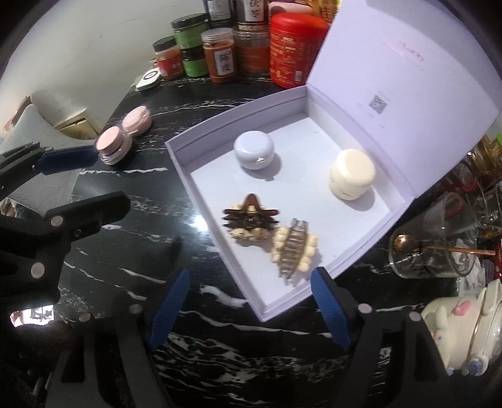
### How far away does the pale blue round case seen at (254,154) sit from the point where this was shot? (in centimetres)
Depth: 22.2 centimetres.

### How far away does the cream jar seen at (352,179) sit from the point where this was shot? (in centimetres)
Depth: 19.2 centimetres.

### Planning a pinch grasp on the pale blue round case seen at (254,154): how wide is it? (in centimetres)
5.1 centimetres wide.

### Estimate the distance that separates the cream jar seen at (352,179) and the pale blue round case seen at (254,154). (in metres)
~0.118 metres

